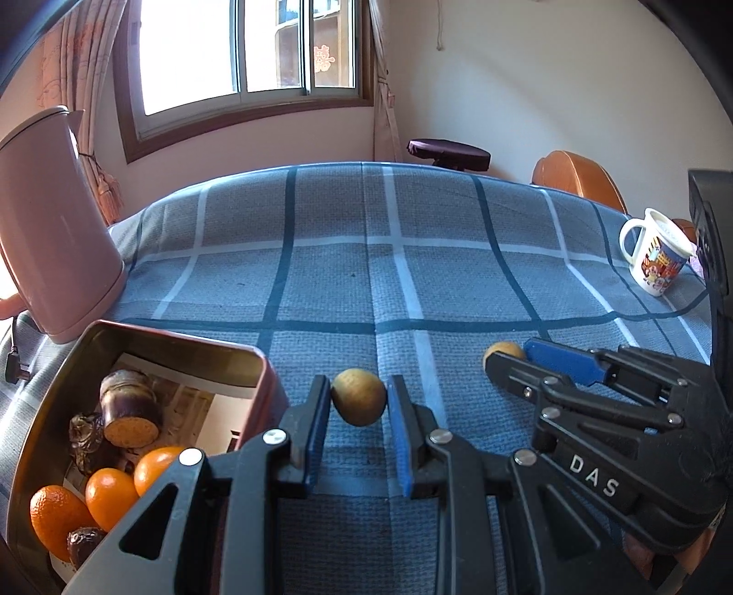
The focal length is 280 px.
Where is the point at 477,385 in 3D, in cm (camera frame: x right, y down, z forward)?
(7.2, 4.3, 15.4)

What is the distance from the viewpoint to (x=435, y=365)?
16.4cm

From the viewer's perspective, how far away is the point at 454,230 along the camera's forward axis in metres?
0.263

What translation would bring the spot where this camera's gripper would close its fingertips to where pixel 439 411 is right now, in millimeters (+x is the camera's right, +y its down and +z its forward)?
(44, 19, 11)

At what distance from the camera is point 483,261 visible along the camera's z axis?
0.246 meters

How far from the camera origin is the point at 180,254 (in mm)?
257

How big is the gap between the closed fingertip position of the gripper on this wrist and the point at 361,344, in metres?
0.051

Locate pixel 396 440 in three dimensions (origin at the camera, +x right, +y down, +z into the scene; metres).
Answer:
(0.013, 0.044, 0.089)

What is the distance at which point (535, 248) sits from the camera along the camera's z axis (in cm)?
26.2

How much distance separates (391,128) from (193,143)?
1605 mm

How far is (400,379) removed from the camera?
0.378 ft

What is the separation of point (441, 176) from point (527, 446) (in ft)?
0.887

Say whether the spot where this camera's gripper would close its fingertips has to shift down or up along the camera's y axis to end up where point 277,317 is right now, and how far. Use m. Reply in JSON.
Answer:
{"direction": "up", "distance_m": 0.031}

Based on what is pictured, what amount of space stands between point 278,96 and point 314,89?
321 mm

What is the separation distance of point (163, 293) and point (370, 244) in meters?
0.205

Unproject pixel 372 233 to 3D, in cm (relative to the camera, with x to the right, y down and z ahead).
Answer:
(1.4, -7.6, 26.0)

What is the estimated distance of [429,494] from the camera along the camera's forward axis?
65 millimetres

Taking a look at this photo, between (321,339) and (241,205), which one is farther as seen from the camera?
(241,205)

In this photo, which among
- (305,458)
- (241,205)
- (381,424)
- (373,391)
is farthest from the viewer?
(241,205)

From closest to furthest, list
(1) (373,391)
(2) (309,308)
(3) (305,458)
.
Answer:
(3) (305,458) < (1) (373,391) < (2) (309,308)

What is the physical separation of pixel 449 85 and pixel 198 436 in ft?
8.366

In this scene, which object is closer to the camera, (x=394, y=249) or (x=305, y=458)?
(x=305, y=458)

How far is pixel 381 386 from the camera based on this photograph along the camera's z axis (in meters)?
0.118

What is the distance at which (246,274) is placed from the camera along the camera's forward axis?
0.236 meters

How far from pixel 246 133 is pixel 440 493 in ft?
4.532

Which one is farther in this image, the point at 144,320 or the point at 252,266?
the point at 252,266

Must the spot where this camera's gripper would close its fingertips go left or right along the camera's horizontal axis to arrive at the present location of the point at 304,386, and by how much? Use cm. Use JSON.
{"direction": "left", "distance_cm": 3.1}
